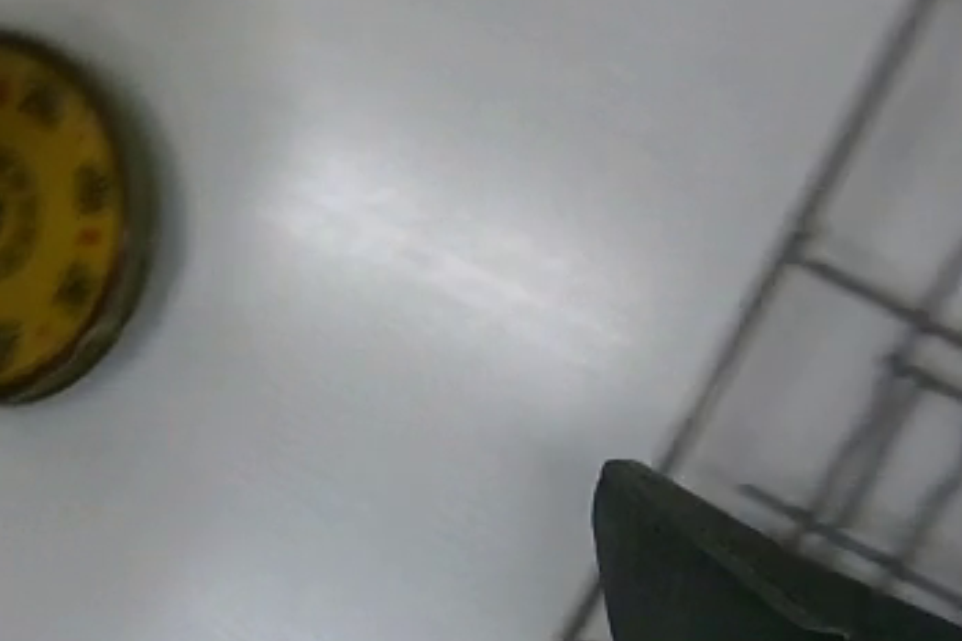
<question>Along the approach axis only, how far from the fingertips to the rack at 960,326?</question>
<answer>Something like 137 millimeters.</answer>
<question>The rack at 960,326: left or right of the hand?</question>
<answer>That's right.</answer>
